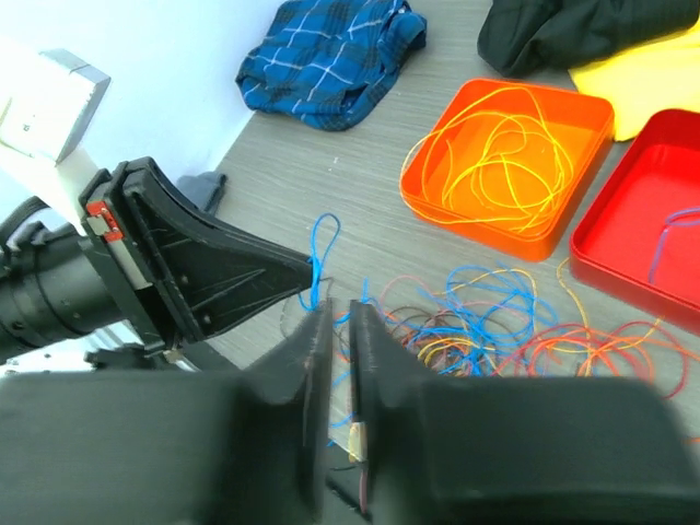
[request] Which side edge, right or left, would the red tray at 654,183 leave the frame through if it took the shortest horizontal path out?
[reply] right
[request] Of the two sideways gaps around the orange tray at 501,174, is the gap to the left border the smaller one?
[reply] no
